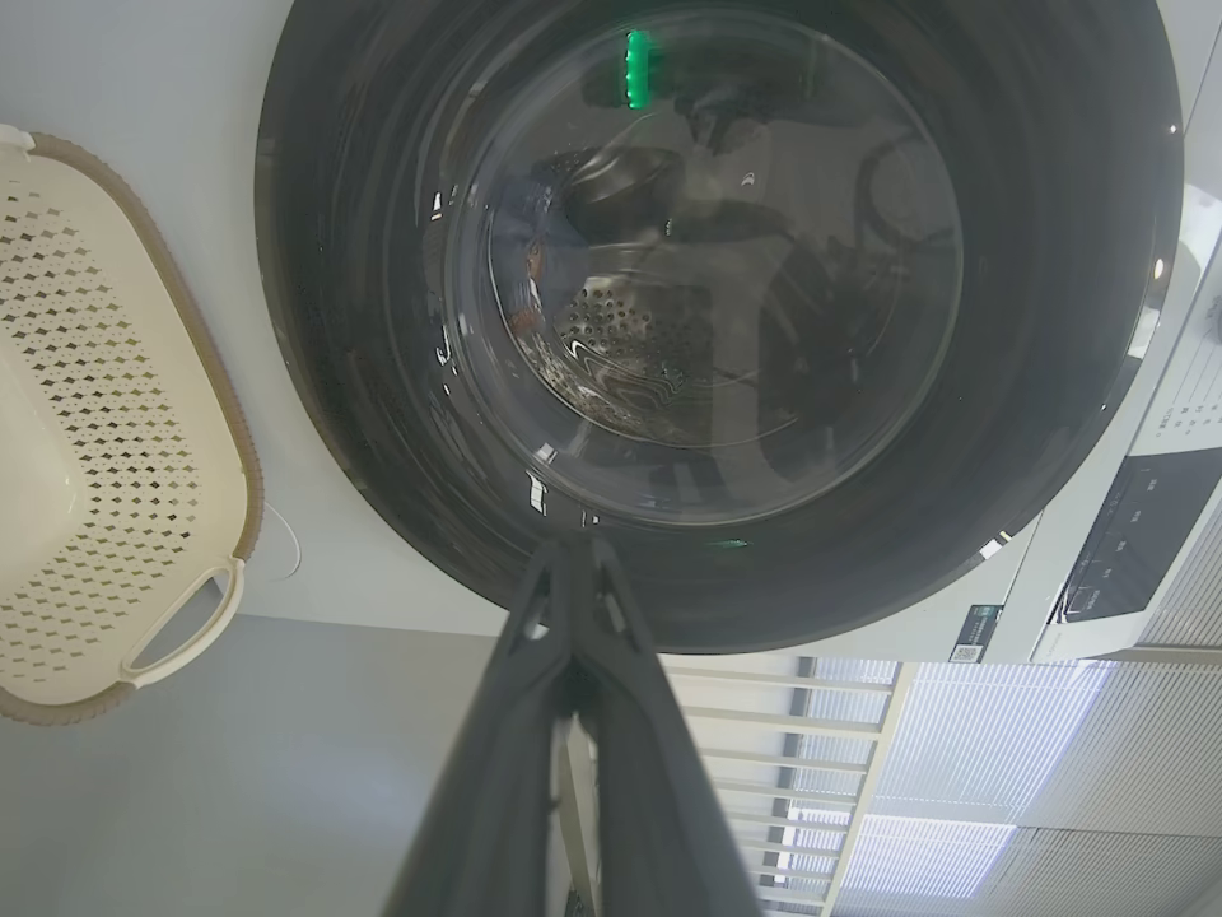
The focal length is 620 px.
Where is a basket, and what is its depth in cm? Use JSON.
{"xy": [22, 482], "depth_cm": 41.1}
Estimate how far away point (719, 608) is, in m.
0.41
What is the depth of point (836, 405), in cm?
36.8
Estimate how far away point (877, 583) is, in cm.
38.2
